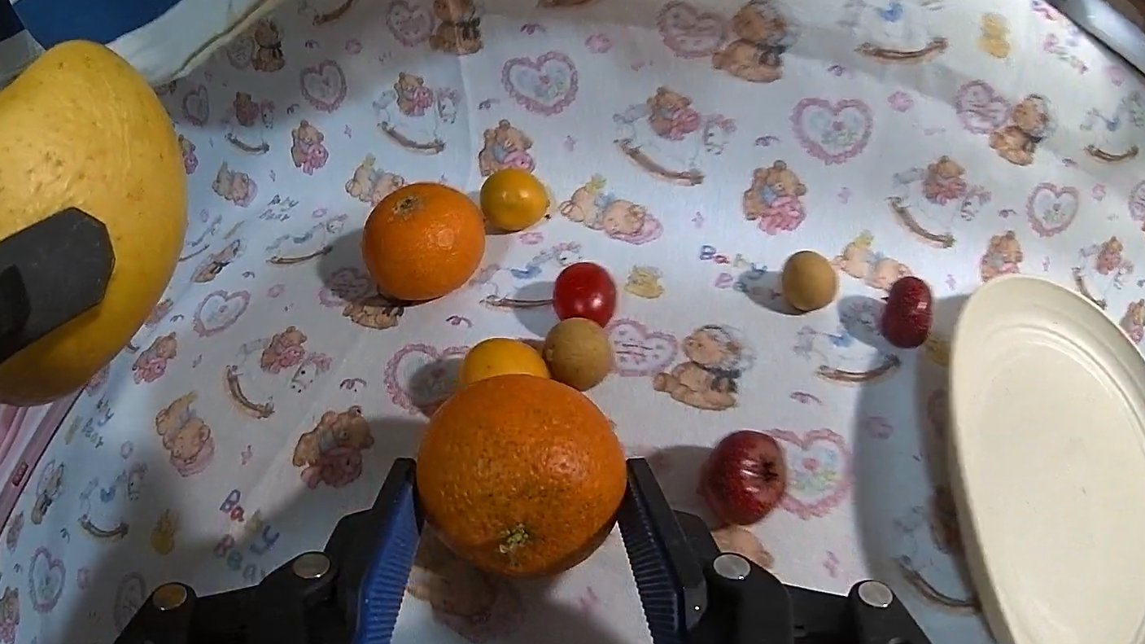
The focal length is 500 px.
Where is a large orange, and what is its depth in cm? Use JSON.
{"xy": [518, 462], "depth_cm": 9.5}
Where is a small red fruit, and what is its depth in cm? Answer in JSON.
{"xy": [745, 473], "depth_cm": 11.9}
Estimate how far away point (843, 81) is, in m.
0.150
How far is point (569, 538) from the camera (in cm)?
9.7
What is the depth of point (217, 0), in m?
0.152
